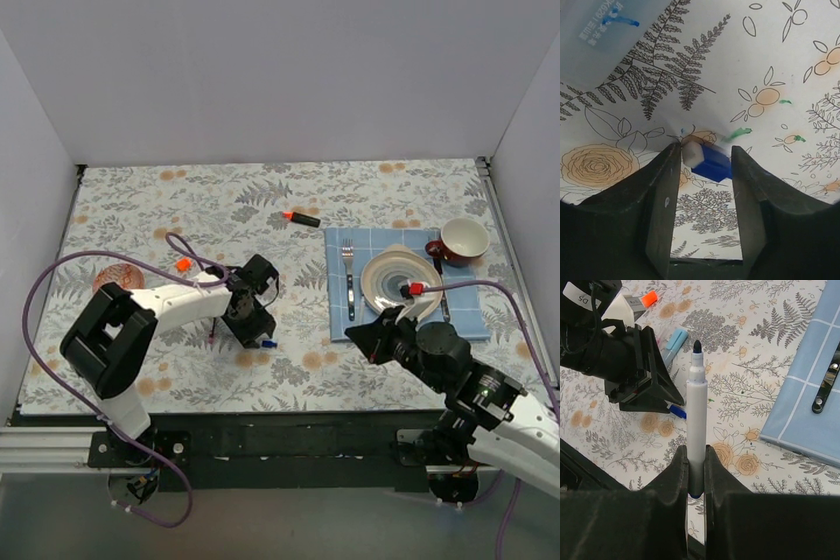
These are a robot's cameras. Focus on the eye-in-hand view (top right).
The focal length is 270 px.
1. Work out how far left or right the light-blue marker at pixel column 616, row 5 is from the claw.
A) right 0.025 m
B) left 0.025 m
B)
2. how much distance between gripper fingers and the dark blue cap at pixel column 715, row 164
0.010 m.
